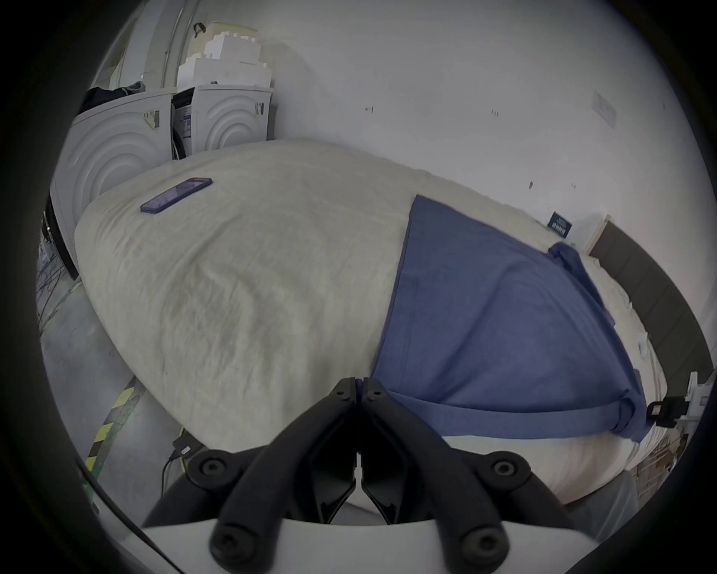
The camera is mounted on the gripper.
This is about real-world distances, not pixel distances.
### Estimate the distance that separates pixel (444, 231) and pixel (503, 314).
18.0 centimeters

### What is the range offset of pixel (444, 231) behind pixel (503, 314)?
12.0 centimeters

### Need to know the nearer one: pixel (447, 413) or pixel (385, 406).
Pixel (385, 406)

